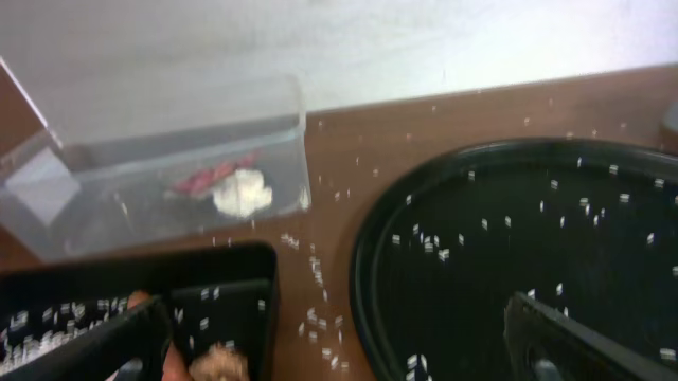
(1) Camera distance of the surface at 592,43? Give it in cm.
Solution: 53.7 cm
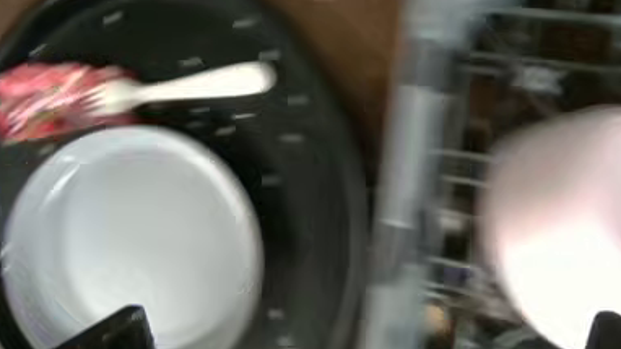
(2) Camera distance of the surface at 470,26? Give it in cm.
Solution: 30.4 cm
